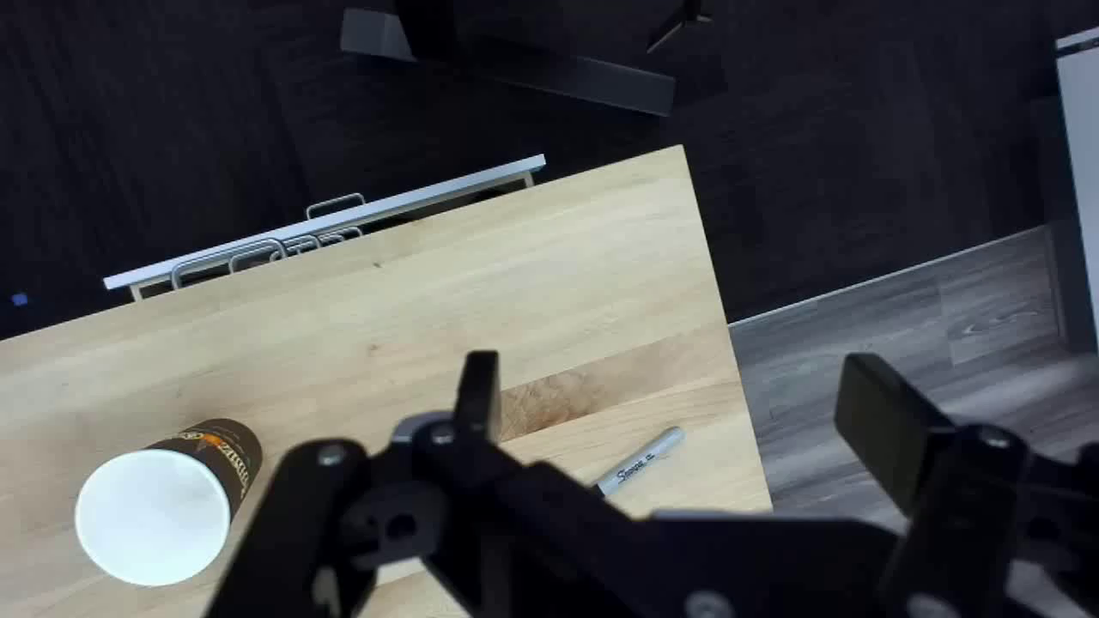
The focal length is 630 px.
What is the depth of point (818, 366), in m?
1.564
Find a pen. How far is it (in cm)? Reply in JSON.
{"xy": [639, 461], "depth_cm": 53.5}
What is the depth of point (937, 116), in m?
1.505
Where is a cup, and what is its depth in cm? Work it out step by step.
Position in the image: (230, 448)
Opposite edges: (150, 445), (201, 572)
Apparent size = √((201 - 150)² + (572 - 445)²) = 137 px
True size ≈ 8.9 cm
Depth = focal length × true size / apparent size = 630 × 8.9 / 137 = 40.9 cm
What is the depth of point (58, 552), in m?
0.496
